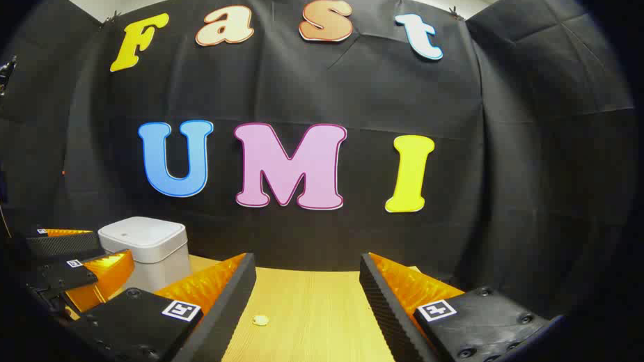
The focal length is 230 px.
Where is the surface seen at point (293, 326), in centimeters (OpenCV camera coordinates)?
(-7.3, 50.1, 53.1)

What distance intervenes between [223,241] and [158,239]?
0.38m

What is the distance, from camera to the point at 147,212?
2.325ft

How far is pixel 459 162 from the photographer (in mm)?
801

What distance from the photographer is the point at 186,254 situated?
21.27 inches

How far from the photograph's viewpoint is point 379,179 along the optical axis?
77.4 centimetres

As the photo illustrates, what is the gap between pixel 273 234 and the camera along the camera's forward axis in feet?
2.60

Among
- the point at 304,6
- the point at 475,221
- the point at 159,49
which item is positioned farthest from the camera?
the point at 475,221

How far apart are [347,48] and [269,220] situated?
77.5cm

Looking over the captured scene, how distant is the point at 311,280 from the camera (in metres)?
0.80

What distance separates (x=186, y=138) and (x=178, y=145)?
0.04 meters

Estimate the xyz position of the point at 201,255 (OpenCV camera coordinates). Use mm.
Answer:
(-502, 377, 803)

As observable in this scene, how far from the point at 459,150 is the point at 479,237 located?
483 millimetres

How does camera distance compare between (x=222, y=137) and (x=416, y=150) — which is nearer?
(x=222, y=137)

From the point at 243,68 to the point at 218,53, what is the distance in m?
0.13

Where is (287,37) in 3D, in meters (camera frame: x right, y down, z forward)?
(-0.118, -0.585, 0.642)

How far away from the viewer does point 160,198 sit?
27.59 inches

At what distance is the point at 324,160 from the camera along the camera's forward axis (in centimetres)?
73.1

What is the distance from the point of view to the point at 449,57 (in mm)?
737

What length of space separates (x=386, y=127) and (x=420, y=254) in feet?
2.09

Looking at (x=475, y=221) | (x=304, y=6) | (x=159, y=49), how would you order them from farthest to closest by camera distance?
(x=475, y=221)
(x=304, y=6)
(x=159, y=49)

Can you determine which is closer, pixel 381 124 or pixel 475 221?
pixel 381 124

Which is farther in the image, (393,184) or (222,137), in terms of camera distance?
(393,184)
